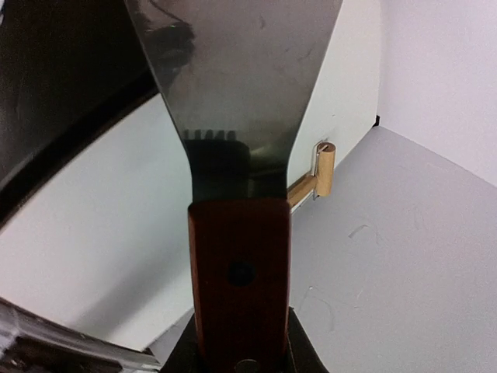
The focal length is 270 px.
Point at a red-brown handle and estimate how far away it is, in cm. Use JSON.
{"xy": [238, 237], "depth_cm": 6.1}
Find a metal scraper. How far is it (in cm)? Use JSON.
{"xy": [235, 64], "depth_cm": 6.3}
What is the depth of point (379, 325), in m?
0.359
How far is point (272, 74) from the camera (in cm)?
6.4
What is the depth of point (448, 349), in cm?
29.1
